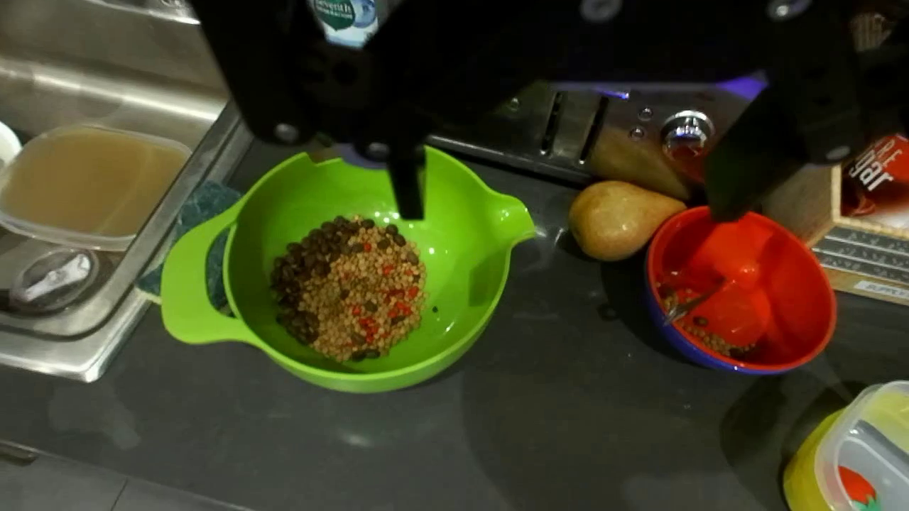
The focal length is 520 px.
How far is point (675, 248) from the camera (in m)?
0.409
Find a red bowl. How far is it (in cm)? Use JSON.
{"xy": [798, 292], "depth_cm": 38.9}
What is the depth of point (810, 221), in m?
0.392
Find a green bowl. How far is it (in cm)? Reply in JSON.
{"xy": [465, 240], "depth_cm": 38.9}
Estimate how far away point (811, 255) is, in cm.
38.4
